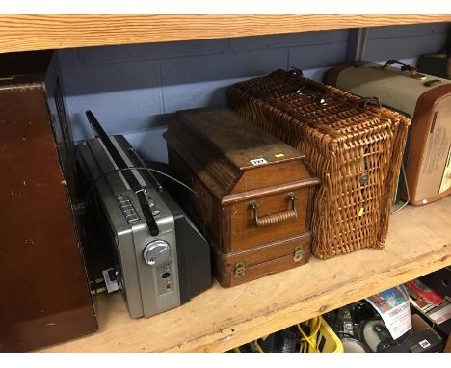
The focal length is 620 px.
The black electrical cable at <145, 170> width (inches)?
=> About 0.3 inches.
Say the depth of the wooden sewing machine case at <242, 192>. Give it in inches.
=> It's roughly 59.0 inches from the lens.
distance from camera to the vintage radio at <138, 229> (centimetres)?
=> Its depth is about 142.3 centimetres.
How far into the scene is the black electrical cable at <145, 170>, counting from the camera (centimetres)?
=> 166.5 centimetres.
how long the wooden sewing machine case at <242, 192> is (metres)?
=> That's around 0.472 metres.
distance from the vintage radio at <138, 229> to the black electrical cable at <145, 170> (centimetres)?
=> About 28.2 centimetres, straight-line.
